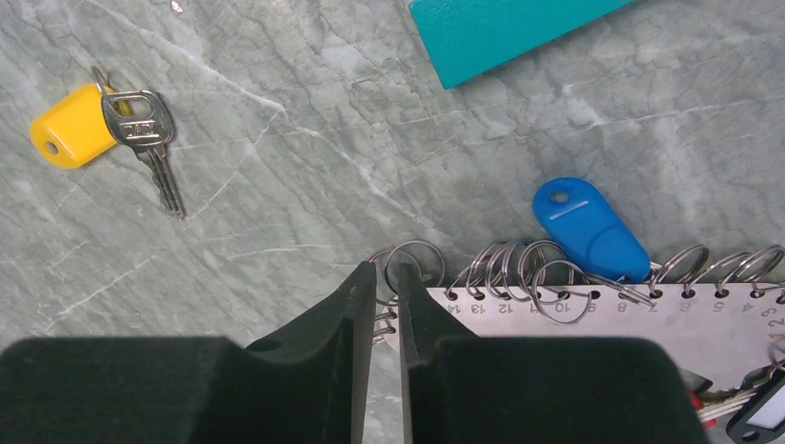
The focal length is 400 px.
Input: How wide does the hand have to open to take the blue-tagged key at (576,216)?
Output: 2.0 centimetres
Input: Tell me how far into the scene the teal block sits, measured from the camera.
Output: Roughly 10.7 centimetres from the viewpoint.
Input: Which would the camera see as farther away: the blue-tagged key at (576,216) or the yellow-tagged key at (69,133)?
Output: The farther one is the yellow-tagged key.
